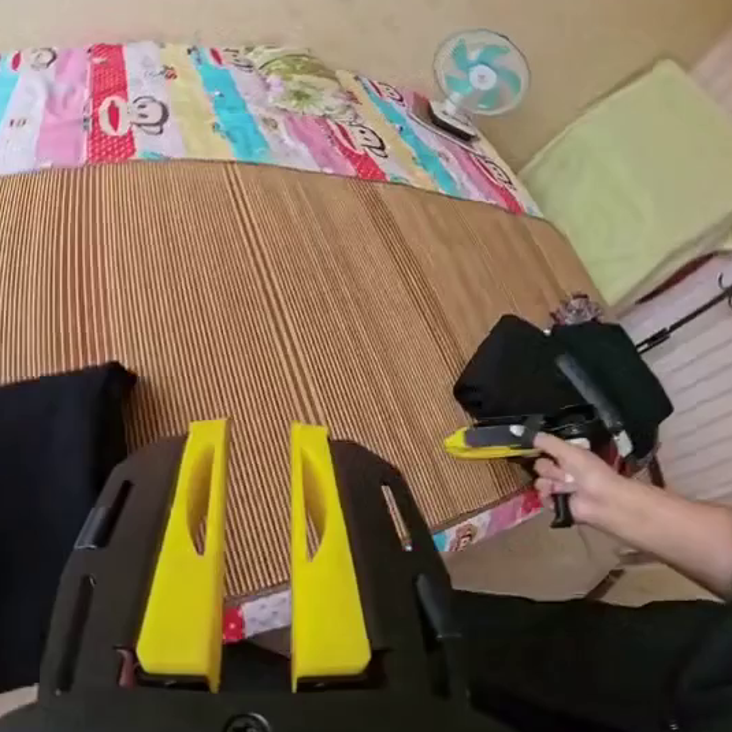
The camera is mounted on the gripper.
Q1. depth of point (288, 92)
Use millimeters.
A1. 1069 millimeters

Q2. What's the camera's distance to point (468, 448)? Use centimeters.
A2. 68 centimeters

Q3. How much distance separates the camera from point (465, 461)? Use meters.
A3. 0.72 meters

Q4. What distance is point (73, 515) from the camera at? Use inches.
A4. 12 inches

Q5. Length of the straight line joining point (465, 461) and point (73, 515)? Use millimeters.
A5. 647 millimeters

